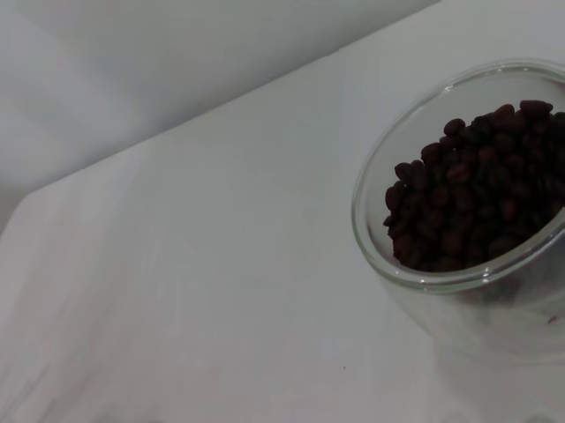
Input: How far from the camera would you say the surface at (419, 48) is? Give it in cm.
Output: 35.5
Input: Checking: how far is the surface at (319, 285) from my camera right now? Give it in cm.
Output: 30.6
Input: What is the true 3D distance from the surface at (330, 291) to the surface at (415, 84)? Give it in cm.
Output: 14.3
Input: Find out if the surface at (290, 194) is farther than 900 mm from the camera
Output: no
